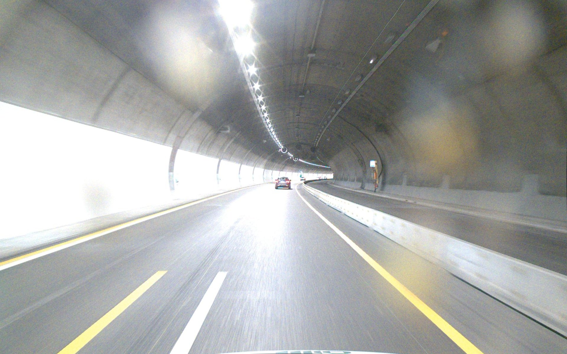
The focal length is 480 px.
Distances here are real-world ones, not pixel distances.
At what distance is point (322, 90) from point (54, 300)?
109 ft

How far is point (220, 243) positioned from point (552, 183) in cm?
1357

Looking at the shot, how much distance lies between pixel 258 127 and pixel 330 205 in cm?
3165

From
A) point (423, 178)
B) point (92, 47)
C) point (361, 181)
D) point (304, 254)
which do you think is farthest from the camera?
point (361, 181)

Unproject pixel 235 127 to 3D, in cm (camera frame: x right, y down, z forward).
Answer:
(-491, -412, 4428)

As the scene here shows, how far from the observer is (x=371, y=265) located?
8.32 metres

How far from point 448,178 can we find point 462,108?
249 inches

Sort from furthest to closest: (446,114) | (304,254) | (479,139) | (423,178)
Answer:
(423,178), (446,114), (479,139), (304,254)

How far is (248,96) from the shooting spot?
35.3 m

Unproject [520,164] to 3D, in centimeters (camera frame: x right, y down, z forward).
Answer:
(993, -39, 2040)

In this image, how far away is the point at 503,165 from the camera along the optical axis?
21954 mm

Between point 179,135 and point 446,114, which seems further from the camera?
point 179,135

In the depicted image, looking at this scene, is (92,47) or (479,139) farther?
(479,139)

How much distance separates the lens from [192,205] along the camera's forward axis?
23974 millimetres

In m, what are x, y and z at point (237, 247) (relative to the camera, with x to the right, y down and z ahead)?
(-1.09, 1.50, 10.32)

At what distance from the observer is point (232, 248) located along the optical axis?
9.96m

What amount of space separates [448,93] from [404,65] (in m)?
2.64

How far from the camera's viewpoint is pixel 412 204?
89.6 ft

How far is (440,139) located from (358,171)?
37.3 m

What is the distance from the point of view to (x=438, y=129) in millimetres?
28710

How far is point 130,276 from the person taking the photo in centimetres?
716

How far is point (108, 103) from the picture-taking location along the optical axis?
16481mm

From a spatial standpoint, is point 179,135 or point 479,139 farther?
point 179,135
